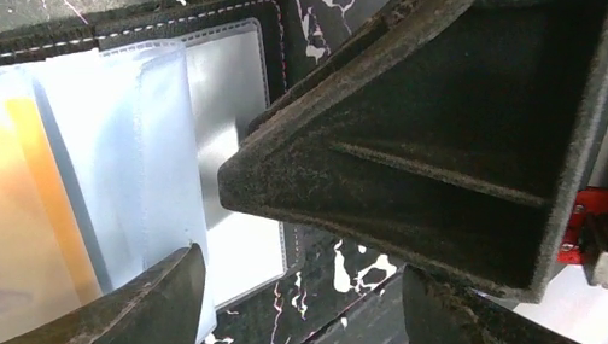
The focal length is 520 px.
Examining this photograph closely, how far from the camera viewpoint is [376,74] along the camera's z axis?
3.97 inches

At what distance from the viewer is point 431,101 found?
10.1cm

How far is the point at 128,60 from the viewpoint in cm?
13.3

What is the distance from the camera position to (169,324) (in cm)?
11.2

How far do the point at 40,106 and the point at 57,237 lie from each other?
0.034 meters

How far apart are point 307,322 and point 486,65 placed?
16.5cm

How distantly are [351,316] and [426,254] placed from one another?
0.149m

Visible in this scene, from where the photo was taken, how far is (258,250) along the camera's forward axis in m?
0.184

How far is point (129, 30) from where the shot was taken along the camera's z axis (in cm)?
13.1

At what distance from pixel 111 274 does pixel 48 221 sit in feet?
0.080

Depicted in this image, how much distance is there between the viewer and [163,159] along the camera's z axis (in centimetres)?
14.5

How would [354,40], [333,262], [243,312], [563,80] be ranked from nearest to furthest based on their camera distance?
[563,80], [354,40], [243,312], [333,262]

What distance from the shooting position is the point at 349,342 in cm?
26.1

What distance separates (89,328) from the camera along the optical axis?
0.281ft

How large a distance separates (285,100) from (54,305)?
0.083 metres

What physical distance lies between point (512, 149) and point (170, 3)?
0.094 metres

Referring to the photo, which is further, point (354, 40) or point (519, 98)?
point (354, 40)

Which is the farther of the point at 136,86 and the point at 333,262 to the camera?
the point at 333,262

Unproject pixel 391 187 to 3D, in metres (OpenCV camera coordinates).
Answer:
(0.019, 0.004, 0.115)

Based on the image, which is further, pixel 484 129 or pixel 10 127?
pixel 10 127

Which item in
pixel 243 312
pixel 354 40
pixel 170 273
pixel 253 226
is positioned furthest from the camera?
pixel 243 312

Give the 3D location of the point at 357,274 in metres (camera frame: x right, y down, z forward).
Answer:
(0.025, 0.048, 0.242)

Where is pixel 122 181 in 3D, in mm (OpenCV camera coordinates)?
(-49, 3, 141)
